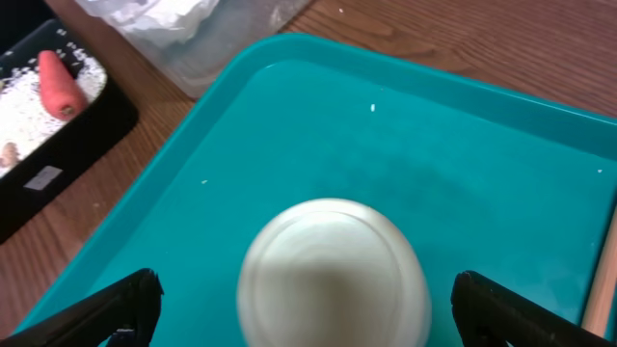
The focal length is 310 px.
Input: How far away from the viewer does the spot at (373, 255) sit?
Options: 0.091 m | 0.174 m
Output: 0.091 m
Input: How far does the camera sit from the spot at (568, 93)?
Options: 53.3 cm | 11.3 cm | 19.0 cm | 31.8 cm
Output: 19.0 cm
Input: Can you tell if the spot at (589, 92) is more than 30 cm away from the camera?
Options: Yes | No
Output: No
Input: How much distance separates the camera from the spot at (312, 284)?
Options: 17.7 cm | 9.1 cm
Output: 9.1 cm
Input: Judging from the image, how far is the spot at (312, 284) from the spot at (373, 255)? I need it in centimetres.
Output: 2.0 cm.
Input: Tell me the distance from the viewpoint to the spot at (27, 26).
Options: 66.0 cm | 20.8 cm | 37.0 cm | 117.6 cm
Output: 37.0 cm
